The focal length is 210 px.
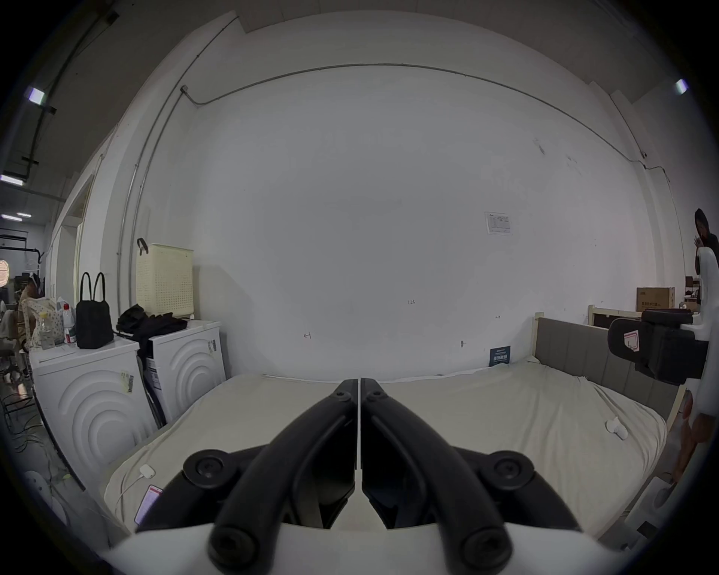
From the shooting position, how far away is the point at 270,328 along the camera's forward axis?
4.308ft

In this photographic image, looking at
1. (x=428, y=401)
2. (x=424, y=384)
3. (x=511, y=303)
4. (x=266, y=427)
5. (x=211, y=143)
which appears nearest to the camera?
(x=266, y=427)

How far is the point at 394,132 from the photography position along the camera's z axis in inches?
50.00

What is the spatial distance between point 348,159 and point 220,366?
164.9 cm

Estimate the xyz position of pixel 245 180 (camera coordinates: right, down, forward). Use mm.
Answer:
(-867, -814, 1332)

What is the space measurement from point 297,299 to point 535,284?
1691 millimetres

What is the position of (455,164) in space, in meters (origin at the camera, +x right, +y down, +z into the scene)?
(0.680, -0.880, 1.250)

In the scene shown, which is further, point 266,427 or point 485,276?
point 485,276

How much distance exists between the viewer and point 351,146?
1.287 meters

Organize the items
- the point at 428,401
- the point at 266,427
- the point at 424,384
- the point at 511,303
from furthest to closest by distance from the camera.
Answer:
the point at 511,303 > the point at 424,384 > the point at 428,401 > the point at 266,427

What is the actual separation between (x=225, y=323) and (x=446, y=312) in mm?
1527

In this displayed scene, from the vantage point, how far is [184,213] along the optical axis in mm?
1366

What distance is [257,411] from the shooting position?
2.536ft

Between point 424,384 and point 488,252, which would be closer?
point 424,384

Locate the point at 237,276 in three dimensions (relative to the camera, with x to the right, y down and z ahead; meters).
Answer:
(-0.851, -0.084, 1.329)

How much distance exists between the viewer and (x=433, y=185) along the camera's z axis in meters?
1.261

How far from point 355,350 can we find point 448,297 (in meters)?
0.664

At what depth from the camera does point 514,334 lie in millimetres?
1226

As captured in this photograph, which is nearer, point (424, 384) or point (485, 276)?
point (424, 384)

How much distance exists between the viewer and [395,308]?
4.167 ft

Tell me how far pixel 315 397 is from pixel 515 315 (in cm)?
138.6

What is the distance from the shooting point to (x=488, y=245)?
4.083 ft

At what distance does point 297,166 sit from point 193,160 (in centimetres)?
119.4
